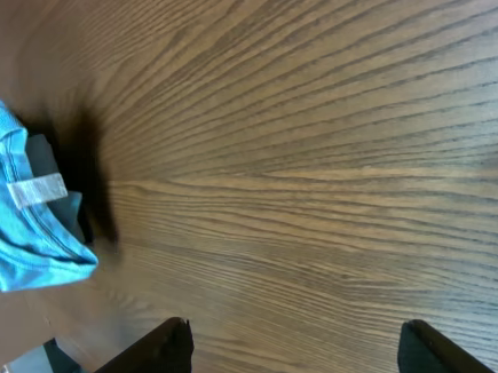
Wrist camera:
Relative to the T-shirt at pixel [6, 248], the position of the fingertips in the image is lower.
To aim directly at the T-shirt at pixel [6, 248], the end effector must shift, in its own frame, down.
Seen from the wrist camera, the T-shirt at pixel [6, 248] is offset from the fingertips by 30 cm to the left.
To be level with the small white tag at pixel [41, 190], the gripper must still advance 29 cm.
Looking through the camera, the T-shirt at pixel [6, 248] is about 38 cm away.
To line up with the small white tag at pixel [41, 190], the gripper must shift left.
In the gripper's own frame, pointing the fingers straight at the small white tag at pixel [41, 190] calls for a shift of 27 cm to the left and 8 cm down.
